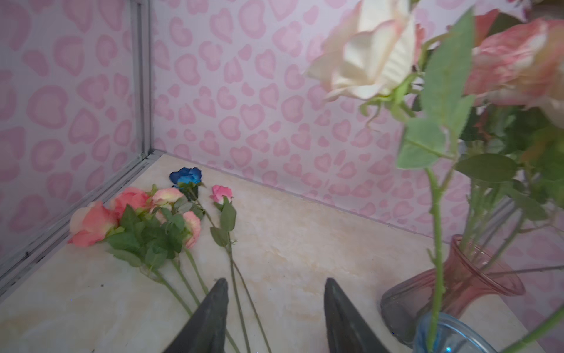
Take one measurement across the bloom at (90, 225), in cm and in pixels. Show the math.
Actual size: about 6.1 cm
Edge pixels: (81, 208), (98, 241)
Apparent size = sqrt((98 - 81)^2 + (241 - 208)^2) = 37 px
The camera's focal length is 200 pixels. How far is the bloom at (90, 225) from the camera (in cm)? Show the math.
Distance = focal length * actual size / apparent size = 200 * 6.1 / 37 = 33.0 cm
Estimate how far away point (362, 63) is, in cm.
11.3
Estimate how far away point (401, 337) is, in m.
0.389
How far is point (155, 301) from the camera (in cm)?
31.7
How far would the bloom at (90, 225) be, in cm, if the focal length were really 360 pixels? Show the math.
Distance = focal length * actual size / apparent size = 360 * 6.1 / 37 = 59.4 cm
